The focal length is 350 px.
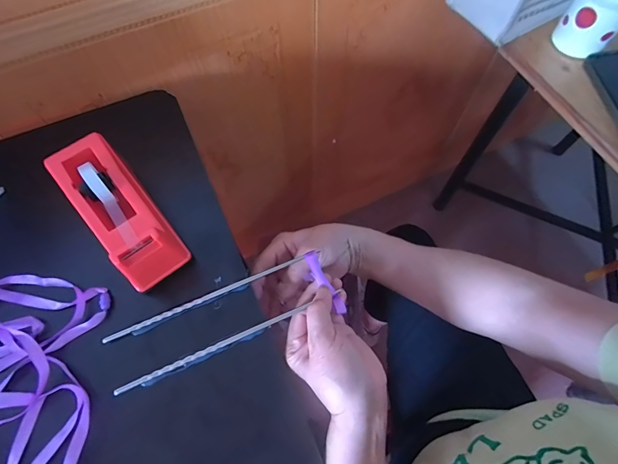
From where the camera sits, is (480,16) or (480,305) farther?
(480,16)

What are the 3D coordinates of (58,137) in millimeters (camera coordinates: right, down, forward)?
(-335, -126, 470)

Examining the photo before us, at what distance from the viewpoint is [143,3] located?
0.403 metres

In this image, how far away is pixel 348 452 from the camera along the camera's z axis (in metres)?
0.285

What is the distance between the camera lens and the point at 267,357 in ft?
1.085

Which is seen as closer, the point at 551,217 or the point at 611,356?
the point at 611,356

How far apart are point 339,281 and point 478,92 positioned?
770mm

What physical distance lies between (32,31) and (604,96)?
700 millimetres

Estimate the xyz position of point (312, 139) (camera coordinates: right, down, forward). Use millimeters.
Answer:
(7, -202, 773)

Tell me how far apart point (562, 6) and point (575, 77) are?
11.5 centimetres

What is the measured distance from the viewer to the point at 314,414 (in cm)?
31.1

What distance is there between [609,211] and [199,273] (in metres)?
1.158

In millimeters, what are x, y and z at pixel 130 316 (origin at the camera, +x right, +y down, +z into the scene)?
(-174, 83, 344)

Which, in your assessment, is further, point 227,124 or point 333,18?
point 227,124

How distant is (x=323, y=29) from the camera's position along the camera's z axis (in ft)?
1.762

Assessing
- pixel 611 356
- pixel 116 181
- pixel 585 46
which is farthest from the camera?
pixel 585 46

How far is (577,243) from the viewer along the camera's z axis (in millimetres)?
1092

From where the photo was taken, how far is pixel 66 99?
459 millimetres

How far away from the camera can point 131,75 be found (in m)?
0.467

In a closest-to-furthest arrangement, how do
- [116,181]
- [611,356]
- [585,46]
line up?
[611,356], [116,181], [585,46]

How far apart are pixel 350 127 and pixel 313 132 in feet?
0.313

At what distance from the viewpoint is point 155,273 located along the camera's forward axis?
33.1 cm

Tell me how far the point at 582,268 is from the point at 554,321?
1.060 metres
